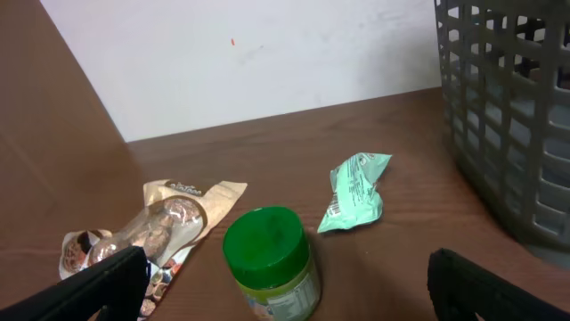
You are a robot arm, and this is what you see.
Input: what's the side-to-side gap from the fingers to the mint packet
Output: 6.9 centimetres right
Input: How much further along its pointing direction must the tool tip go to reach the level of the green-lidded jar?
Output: 9.0 centimetres
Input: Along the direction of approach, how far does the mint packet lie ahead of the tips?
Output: 17.2 centimetres
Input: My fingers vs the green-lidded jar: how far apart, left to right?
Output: 1.3 centimetres left
